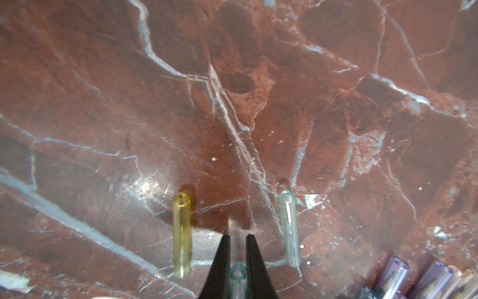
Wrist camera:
1. Could you tell me the width of the yellow cover @ (182, 235)? I need it in mm. Format: JSON
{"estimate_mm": 10}
